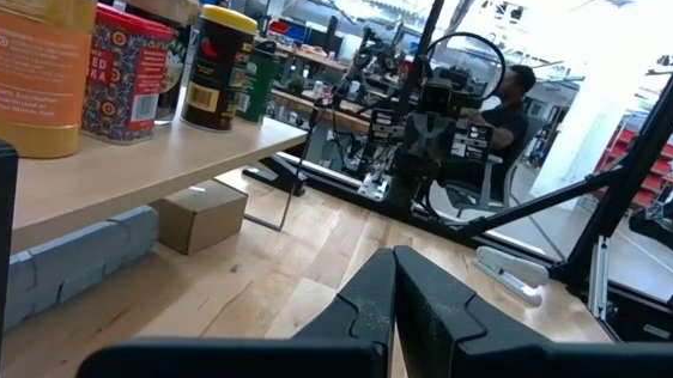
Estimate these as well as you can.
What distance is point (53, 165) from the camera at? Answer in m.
0.208 m
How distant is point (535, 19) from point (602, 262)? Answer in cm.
458.1 cm
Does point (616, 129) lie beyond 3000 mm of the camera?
Yes
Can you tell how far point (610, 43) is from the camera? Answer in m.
4.122 m
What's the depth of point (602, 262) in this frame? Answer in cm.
66.5 cm
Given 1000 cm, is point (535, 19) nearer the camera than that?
Yes
